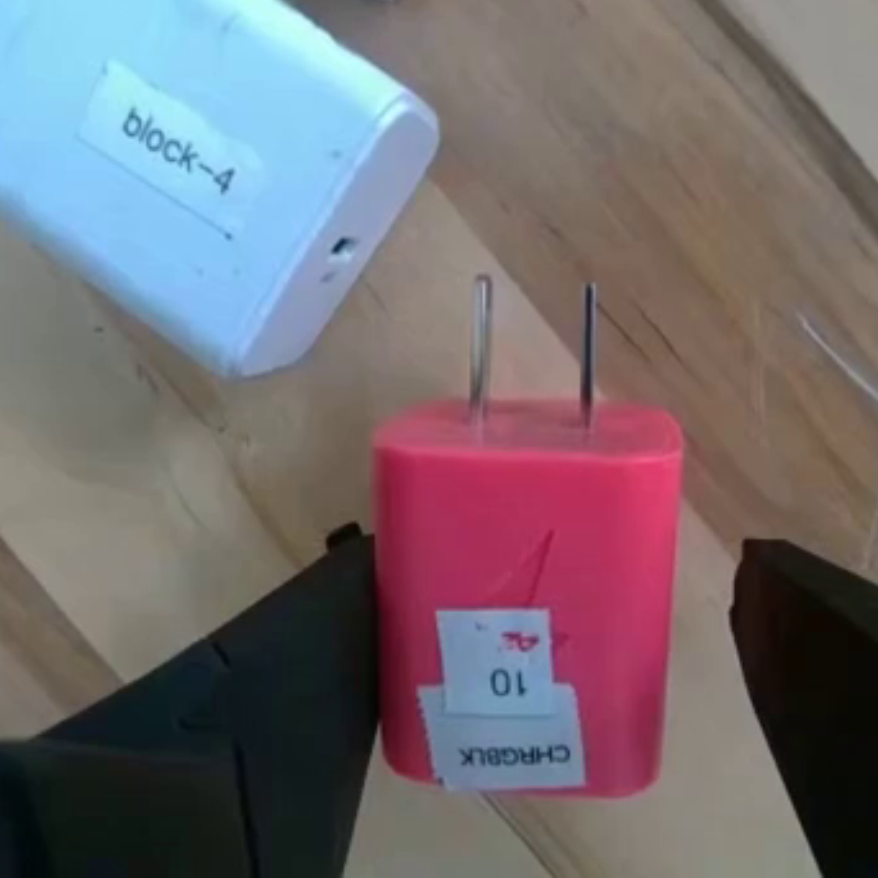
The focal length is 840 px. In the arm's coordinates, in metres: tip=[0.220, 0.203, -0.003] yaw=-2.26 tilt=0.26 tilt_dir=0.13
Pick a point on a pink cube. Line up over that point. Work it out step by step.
Pink cube: pixel (530, 594)
Where the gripper would land: (571, 560)
Offset right in the picture ≈ -0.002 m
Offset up in the picture ≈ 0.004 m
Picture right, in the arm's axes = (cos(yaw), sin(yaw)) = (cos(-2.26), sin(-2.26)) = (-0.636, -0.772)
Picture up, in the arm's axes = (-sin(yaw), cos(yaw)) = (0.772, -0.636)
Move = offset right × picture right + offset up × picture up = -0.002 × (-0.636, -0.772) + 0.004 × (0.772, -0.636) = (0.004, -0.001) m
Target = tip + move = (0.220, 0.203) + (0.004, -0.001) = (0.224, 0.202) m
Length of the move = √(0.004² + (-0.001)²) = 0.004 m
Lined up before moving (within 0.02 m)? 0.004 < 0.02, so yes
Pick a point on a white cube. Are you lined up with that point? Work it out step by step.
White cube: pixel (183, 173)
Where the gripper would land: (571, 560)
Offset right in the picture ≈ -0.039 m
Offset up in the picture ≈ 0.048 m
Picture right, in the arm's axes = (cos(yaw), sin(yaw)) = (cos(-2.26), sin(-2.26)) = (-0.636, -0.772)
Picture up, in the arm's axes = (-sin(yaw), cos(yaw)) = (0.772, -0.636)
Move = offset right × picture right + offset up × picture up = -0.039 × (-0.636, -0.772) + 0.048 × (0.772, -0.636) = (0.062, 0.000) m
Target = tip + move = (0.220, 0.203) + (0.062, 0.000) = (0.282, 0.203) m
Length of the move = √(0.062² + 0.000²) = 0.062 m
Lined up (within 0.02 m)? 0.062 ≥ 0.02, so no
